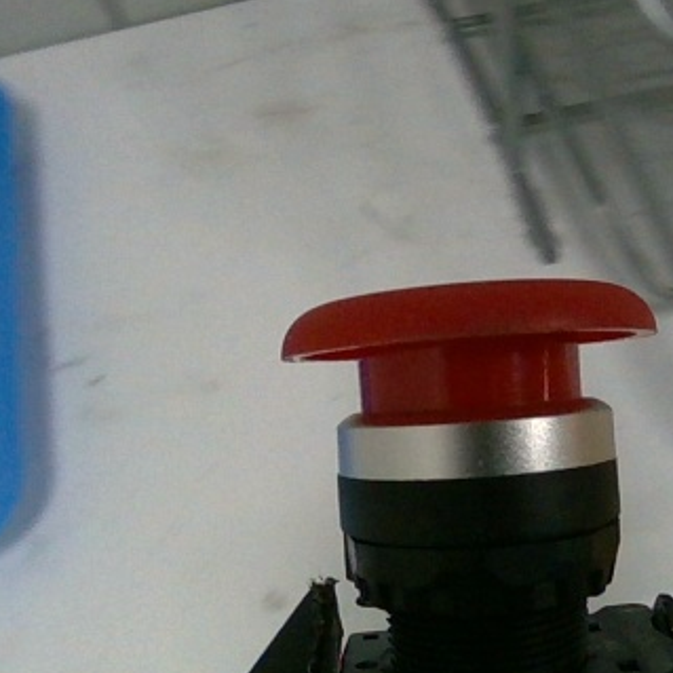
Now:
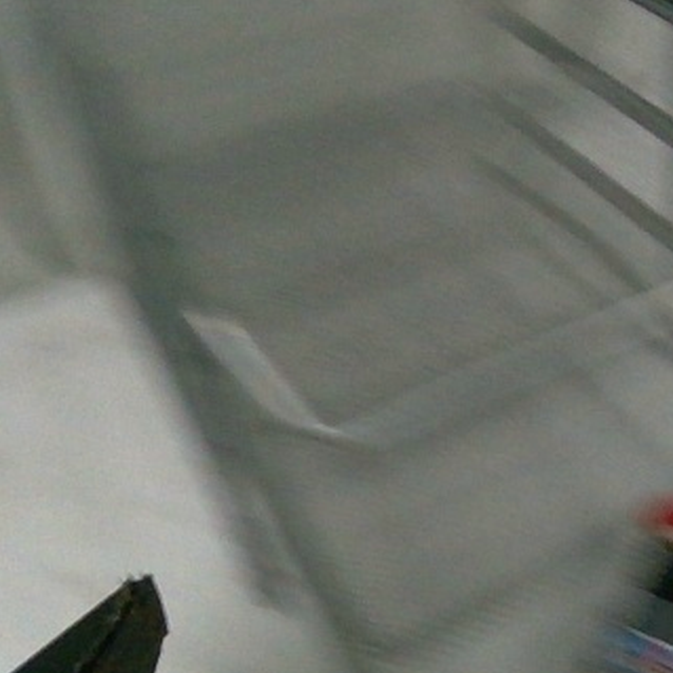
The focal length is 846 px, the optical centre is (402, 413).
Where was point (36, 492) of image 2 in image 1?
[347, 146]
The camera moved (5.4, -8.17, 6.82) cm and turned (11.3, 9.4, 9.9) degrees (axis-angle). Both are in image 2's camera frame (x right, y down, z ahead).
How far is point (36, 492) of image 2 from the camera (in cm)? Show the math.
Match in image 1: (347, 146)
Lens distortion: small
Corrected for the turn = (347, 146) rotated by (-11.3, -9.4, -9.9) degrees = (179, 341)
Disparity in y = 341 - 492 = -151 px
Pixels from centre = 341 - 413 = -72 px
Depth = (focal length · move down - pixels from centre · move ahead) / disparity = (846 · (-8.17) - (-72) · 6.82) / (-151) = (-6911.82 - (-491.04)) / (-151) = -6420.78 / (-151) = 42.5 cm
